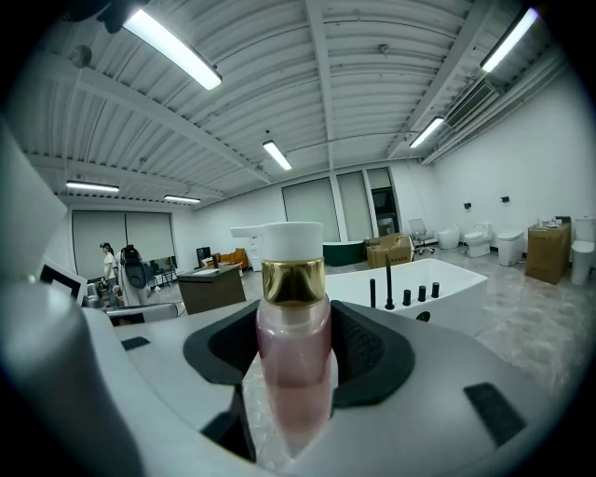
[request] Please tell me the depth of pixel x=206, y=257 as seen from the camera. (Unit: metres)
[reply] 4.89
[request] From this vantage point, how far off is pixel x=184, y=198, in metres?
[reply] 3.33
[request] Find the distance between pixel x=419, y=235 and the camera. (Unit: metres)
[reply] 2.98
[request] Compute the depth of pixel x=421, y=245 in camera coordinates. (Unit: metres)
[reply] 3.10
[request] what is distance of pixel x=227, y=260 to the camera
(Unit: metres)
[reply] 4.67
